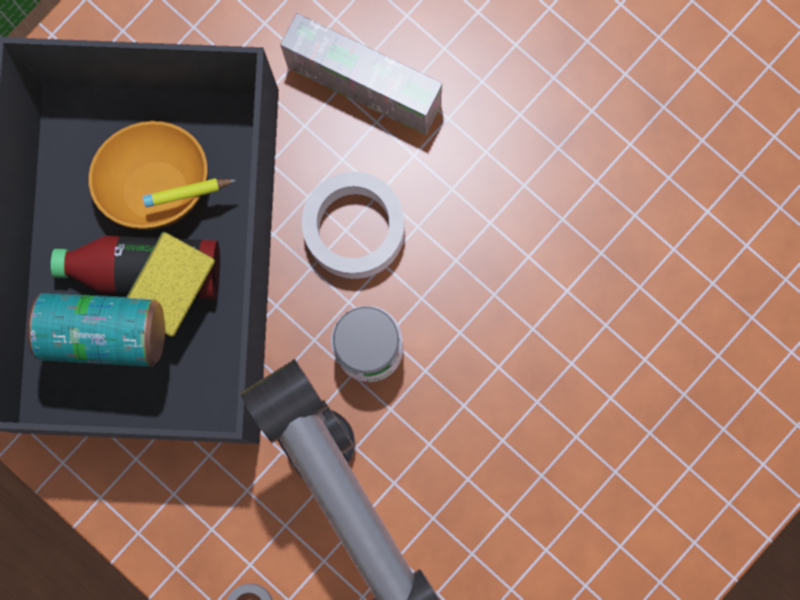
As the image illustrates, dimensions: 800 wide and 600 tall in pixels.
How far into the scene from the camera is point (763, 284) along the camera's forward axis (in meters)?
1.721

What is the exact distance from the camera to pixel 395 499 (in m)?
1.701

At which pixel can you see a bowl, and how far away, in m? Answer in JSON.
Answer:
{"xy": [146, 172], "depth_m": 1.738}

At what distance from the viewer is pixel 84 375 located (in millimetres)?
1719

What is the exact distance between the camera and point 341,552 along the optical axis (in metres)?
1.696

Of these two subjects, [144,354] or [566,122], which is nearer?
[144,354]

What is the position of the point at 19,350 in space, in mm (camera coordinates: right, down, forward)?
(-397, 53, 1703)

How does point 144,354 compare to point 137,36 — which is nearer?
point 144,354

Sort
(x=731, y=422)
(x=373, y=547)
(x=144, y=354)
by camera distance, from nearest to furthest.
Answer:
(x=373, y=547) → (x=144, y=354) → (x=731, y=422)

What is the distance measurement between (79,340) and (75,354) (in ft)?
0.059

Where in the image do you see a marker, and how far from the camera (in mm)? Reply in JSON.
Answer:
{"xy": [185, 192], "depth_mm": 1670}

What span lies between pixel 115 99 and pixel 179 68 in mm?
126

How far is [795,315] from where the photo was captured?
171.7 cm

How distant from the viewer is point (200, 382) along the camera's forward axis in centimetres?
171.6

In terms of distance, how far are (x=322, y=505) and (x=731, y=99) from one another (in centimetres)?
64.3

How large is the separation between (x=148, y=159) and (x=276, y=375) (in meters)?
0.390

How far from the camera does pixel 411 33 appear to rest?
1.759 m

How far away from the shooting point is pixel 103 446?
5.619 ft

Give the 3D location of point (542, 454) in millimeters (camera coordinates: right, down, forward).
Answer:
(149, 161, 1704)
